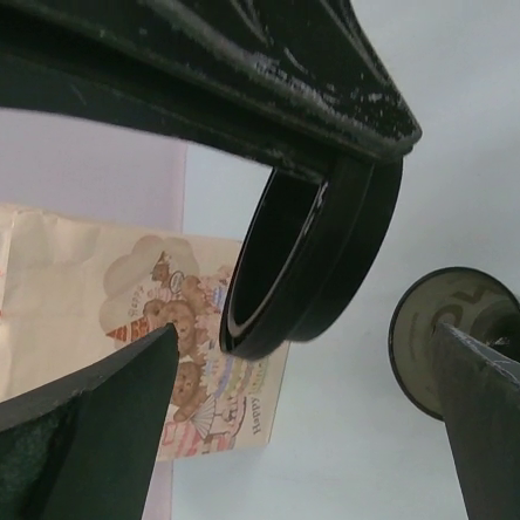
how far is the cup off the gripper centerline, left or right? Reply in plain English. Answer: In the left-right direction, the cup is displaced from the claw by 10.6 centimeters right.
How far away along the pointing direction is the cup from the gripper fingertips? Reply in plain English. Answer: The cup lies ahead of the gripper tips, along the gripper axis, by 10.5 centimeters.
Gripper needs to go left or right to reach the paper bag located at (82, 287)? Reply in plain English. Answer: Measured against the claw, the paper bag lies left.
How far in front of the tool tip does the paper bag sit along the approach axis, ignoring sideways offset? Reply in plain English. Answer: For the fingertips to be even with the paper bag, the arm must advance 14.0 centimeters.
